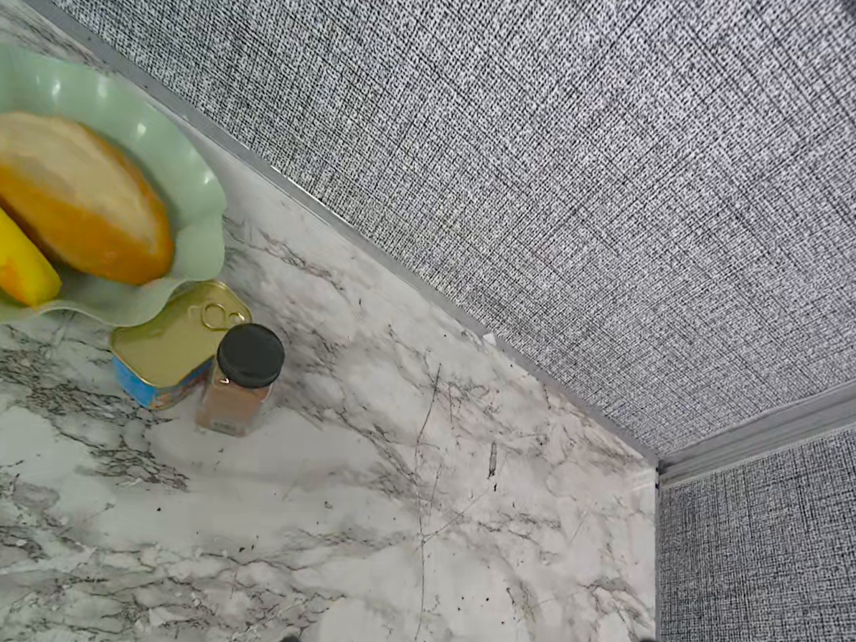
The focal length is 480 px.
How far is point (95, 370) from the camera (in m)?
0.363
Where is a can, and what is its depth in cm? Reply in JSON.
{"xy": [163, 350], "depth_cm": 35.4}
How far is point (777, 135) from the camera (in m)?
0.429
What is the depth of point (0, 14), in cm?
42.7
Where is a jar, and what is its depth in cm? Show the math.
Position in the image: (249, 359)
Endpoints: (210, 369), (271, 388)
Apparent size = sqrt((271 - 210)**2 + (388 - 369)**2) = 64 px
True size ~ 4.2 cm
Depth = focal length * true size / apparent size = 480 * 4.2 / 64 = 31.5 cm
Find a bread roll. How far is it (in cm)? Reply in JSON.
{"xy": [72, 189], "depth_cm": 34.2}
